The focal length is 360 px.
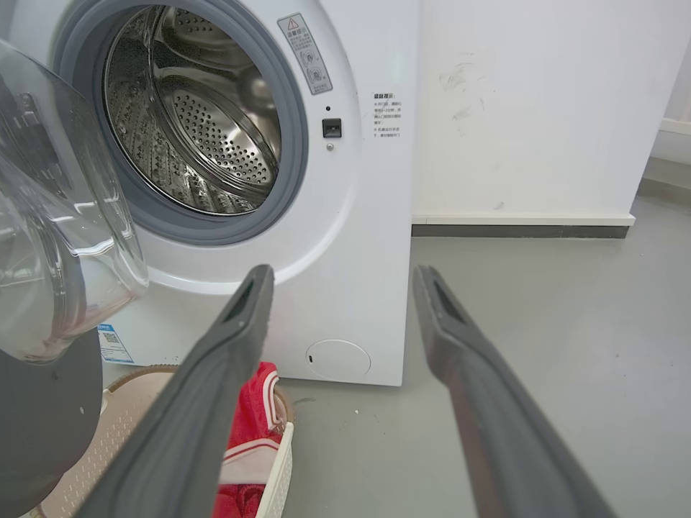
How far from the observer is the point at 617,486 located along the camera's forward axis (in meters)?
0.514

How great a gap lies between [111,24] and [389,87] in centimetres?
34.7

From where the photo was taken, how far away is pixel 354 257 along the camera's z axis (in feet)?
1.615

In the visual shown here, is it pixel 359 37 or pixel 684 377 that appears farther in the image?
pixel 684 377

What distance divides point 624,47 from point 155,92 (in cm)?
107.3

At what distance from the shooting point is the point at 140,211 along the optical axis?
520 mm

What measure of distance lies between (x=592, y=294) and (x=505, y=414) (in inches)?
38.86

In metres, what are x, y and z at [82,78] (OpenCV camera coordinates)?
(-0.343, -0.235, 0.441)

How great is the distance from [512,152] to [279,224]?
2.466 feet

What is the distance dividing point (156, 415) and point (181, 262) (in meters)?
0.541

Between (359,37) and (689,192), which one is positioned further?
(689,192)

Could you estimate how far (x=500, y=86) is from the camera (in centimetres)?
87.7

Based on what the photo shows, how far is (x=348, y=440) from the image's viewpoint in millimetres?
598

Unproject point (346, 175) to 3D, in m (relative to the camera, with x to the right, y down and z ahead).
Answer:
(0.000, -0.105, 0.444)

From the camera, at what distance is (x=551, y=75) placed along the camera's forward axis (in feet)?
2.792

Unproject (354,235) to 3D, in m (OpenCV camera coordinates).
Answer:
(0.011, -0.031, 0.472)

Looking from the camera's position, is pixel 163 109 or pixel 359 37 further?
pixel 163 109

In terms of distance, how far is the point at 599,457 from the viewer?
55.1cm

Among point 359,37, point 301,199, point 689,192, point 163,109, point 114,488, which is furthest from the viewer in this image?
point 689,192

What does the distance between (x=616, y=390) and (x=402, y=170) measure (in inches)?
23.48

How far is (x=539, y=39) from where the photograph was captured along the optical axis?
812 millimetres

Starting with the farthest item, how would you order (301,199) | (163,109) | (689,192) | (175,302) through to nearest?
(689,192) → (163,109) → (175,302) → (301,199)

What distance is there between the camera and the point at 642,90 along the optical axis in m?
0.846
